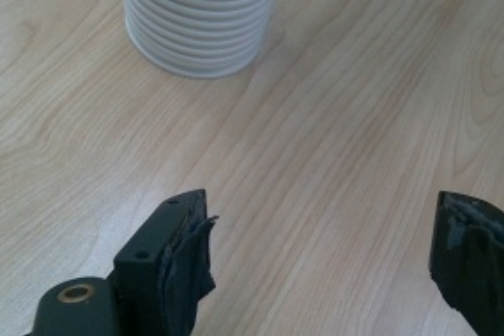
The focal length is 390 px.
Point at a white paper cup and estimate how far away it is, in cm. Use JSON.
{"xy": [198, 38], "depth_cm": 17.4}
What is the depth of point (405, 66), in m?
0.24
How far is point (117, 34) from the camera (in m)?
0.20
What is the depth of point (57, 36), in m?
0.19
